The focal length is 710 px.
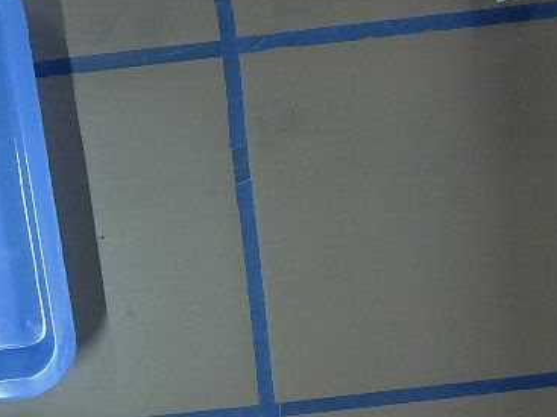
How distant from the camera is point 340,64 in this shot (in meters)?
0.439

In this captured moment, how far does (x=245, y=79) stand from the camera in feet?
1.431

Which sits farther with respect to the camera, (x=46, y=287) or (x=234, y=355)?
(x=234, y=355)

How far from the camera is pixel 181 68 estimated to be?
433mm

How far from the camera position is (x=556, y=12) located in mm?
442

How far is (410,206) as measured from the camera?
45.6cm

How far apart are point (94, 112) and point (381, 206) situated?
0.625 feet

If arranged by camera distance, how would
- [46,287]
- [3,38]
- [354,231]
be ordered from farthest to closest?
[354,231] → [46,287] → [3,38]

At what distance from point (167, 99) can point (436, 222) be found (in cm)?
18.8

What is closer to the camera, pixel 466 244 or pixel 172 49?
pixel 172 49

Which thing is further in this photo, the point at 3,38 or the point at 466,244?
the point at 466,244

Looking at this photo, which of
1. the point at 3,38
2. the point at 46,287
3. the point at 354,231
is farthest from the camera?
the point at 354,231

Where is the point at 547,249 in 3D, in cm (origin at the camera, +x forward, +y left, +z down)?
(46.7, -17.3, 2.6)

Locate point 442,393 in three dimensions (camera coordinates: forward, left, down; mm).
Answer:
(480, -109, 124)

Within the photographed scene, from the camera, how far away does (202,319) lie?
1.510 ft

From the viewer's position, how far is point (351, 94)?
0.442 m

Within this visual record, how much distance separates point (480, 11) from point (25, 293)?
0.337 meters

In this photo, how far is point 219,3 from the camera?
0.428m

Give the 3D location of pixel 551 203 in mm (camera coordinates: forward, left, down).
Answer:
(462, -175, -3)

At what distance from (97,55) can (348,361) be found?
25.5 centimetres

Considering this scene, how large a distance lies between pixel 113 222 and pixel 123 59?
10.2cm

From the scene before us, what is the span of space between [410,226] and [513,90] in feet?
0.349

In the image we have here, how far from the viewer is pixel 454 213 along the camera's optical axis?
18.07 inches
